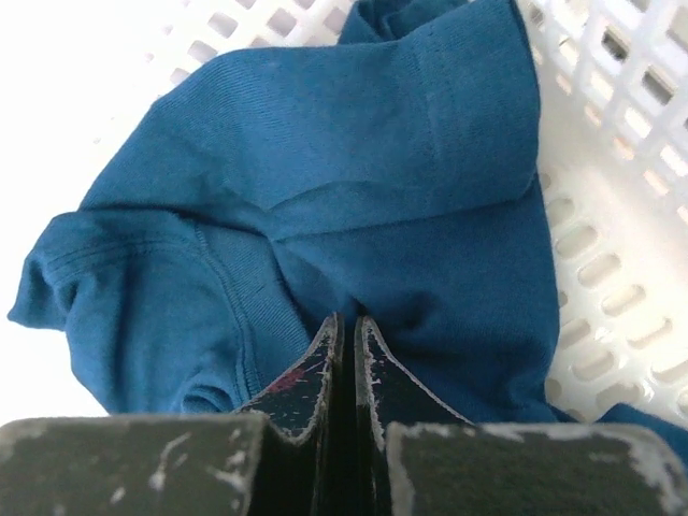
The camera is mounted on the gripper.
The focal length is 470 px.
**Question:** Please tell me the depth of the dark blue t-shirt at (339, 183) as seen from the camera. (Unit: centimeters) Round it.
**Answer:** About 13 centimeters from the camera.

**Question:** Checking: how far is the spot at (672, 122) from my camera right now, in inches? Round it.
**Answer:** Somewhere near 4 inches.

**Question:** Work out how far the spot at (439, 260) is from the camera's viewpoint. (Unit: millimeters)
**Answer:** That's 130 millimeters.

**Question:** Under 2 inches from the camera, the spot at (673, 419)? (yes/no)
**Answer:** No

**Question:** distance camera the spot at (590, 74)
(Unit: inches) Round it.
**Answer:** Estimated at 5 inches.

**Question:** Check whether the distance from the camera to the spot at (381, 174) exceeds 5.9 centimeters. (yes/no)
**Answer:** Yes

